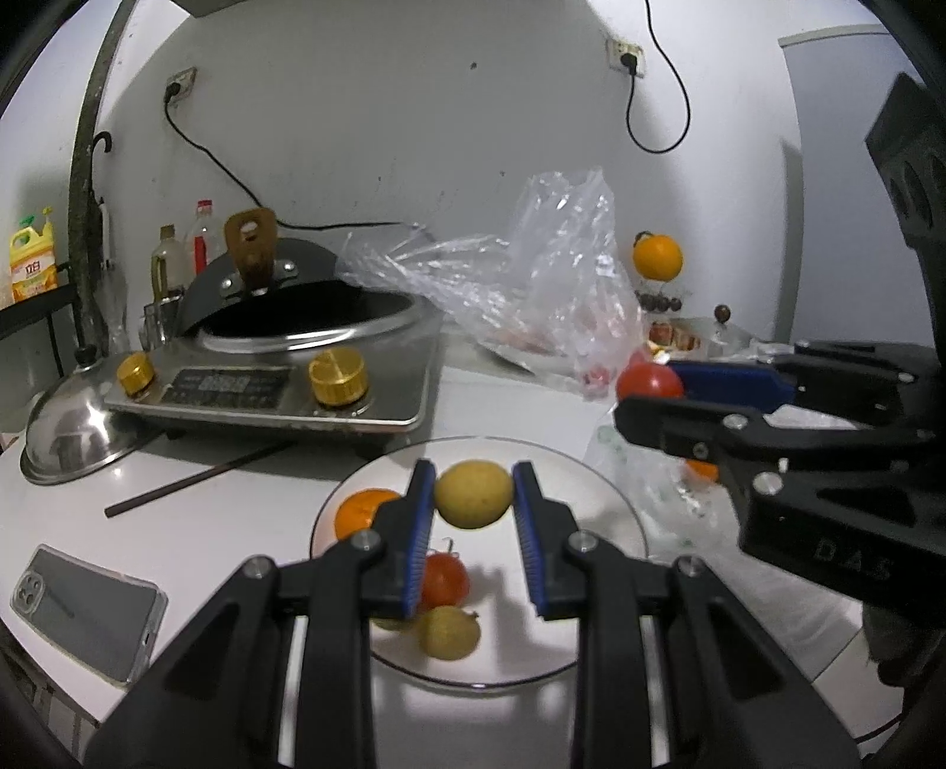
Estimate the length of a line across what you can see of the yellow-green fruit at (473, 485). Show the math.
Physical span ≈ 2.2 cm
Edges: (473, 460), (473, 529)
Span in the image = 529 - 460 = 69 px
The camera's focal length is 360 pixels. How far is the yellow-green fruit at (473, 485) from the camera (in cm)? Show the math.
Depth = focal length * physical span / span in the image = 360 * 2.2 / 69 = 11.5 cm
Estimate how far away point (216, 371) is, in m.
0.248
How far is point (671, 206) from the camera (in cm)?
64.1
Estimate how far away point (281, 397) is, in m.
0.230
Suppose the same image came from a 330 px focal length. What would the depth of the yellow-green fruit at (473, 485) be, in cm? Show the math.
Depth = focal length * physical span / span in the image = 330 * 2.2 / 69 = 10.5 cm
